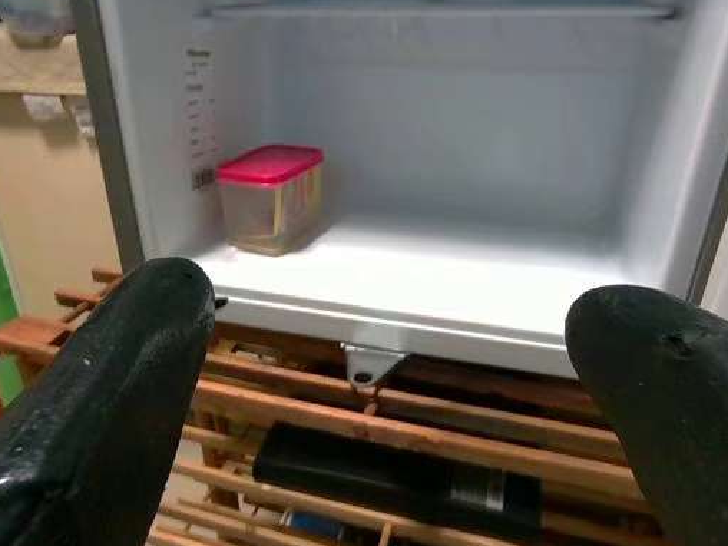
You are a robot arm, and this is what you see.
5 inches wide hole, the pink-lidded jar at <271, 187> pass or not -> yes
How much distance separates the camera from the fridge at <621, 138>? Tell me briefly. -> About 18.6 inches from the camera.
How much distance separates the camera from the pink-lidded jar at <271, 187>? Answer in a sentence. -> Its depth is about 17.4 inches.
